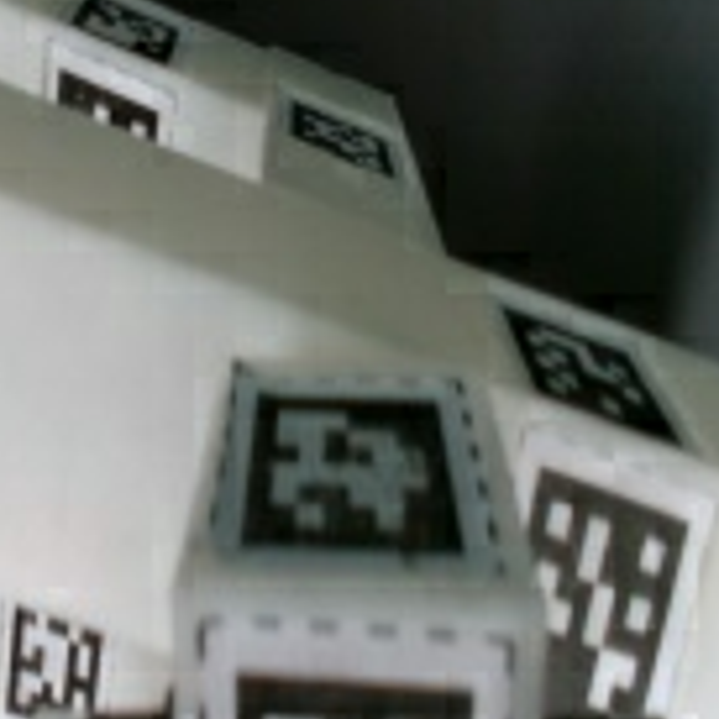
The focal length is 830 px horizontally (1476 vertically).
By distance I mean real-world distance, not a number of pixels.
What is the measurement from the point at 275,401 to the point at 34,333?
0.034 meters

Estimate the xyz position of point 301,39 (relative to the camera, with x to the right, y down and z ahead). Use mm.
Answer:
(-13, -42, 192)

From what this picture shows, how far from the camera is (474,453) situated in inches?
3.20

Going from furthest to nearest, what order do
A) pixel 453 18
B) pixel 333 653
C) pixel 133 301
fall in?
pixel 453 18 → pixel 133 301 → pixel 333 653

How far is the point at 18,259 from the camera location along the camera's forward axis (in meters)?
0.096

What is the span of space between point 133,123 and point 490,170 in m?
0.086

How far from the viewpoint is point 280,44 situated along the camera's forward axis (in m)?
0.192

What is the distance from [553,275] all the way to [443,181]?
31 millimetres

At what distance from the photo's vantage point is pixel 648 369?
0.386 feet

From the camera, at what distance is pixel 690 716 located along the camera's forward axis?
0.381ft

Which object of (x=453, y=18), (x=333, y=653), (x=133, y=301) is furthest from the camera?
(x=453, y=18)

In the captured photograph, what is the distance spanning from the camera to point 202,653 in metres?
0.066

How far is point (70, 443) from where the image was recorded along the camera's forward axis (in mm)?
100

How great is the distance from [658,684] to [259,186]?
0.067m

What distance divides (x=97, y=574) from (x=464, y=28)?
123mm

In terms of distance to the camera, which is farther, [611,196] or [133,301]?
[611,196]

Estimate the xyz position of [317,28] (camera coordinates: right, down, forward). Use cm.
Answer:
(-1.0, -4.3, 19.2)

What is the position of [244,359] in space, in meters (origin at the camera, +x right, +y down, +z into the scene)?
(-0.014, 0.000, 0.100)

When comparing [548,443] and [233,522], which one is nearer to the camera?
[233,522]

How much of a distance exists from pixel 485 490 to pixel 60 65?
114 mm

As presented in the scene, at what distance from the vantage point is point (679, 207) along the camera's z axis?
20.8 centimetres

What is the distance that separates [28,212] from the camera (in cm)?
9.5

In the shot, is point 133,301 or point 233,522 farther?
point 133,301
